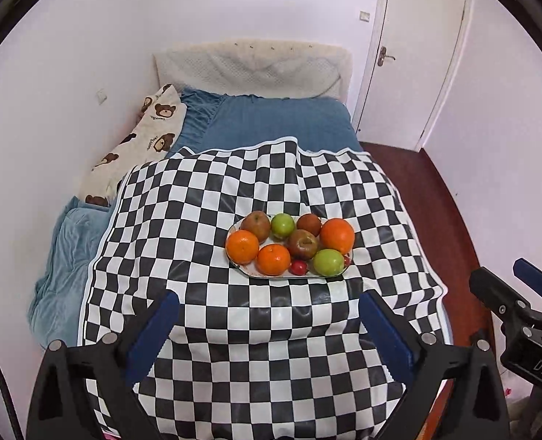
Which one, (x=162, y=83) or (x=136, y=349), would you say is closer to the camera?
(x=136, y=349)

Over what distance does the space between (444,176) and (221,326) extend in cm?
237.5

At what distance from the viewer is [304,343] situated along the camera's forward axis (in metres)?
0.402

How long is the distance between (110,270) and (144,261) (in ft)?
0.374

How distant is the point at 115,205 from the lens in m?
0.528

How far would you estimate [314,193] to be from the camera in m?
0.553

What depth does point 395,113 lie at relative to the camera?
1747 millimetres

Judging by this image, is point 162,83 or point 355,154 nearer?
point 355,154

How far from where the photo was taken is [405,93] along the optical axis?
5.109 feet

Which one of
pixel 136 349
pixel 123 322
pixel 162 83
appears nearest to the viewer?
pixel 136 349

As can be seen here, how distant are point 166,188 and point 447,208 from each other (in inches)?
85.93

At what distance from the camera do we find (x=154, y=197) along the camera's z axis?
478mm

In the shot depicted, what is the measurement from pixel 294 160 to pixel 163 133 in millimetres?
1042

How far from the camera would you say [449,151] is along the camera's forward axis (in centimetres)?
160.7

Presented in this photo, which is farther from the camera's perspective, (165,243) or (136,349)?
(165,243)

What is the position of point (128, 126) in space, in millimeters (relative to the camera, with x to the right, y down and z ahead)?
(-962, -647, 1210)

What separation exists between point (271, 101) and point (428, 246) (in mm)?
1600

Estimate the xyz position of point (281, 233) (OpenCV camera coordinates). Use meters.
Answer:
(0.023, 0.028, 0.466)

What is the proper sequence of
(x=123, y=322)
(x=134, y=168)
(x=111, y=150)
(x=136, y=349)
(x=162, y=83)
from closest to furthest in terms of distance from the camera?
(x=136, y=349) < (x=123, y=322) < (x=134, y=168) < (x=111, y=150) < (x=162, y=83)

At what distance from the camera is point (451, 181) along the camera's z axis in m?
1.641

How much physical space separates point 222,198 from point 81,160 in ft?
3.195

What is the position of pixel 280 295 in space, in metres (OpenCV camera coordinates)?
(0.019, 0.140, 0.403)

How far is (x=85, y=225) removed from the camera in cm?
72.9
